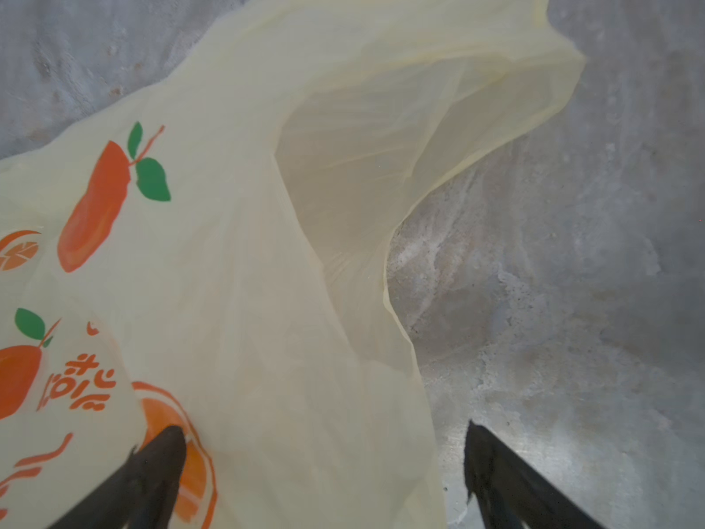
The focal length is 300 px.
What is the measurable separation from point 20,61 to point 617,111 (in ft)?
1.396

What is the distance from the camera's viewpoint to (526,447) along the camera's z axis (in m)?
0.205

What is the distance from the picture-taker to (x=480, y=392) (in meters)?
0.205

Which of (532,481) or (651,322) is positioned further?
(651,322)

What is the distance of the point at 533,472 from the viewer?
0.237 feet

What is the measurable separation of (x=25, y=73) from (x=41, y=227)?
14.0 cm

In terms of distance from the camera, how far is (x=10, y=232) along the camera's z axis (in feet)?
0.563

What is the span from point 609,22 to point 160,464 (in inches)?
11.23

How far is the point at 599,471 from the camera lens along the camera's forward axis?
202mm

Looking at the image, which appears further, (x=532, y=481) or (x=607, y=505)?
(x=607, y=505)

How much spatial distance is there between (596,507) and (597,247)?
0.515 ft

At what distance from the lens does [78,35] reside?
211 millimetres

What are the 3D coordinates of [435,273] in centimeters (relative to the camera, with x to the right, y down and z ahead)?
(5.4, 0.6, 20.2)

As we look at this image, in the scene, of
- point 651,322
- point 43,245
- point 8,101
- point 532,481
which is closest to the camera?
point 532,481

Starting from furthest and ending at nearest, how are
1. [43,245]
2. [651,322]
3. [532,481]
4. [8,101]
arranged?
[8,101]
[651,322]
[43,245]
[532,481]

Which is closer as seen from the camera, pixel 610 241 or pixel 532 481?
pixel 532 481

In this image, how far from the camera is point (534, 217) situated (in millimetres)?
194

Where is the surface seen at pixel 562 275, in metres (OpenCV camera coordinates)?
(0.129, 0.006, 0.196)

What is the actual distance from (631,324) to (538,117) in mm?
130

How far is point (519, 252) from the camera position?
0.197 m

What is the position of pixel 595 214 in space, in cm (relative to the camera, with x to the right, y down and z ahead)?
(14.4, -2.8, 19.2)

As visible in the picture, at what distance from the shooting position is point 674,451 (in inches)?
7.81

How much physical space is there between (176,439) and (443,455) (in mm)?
188
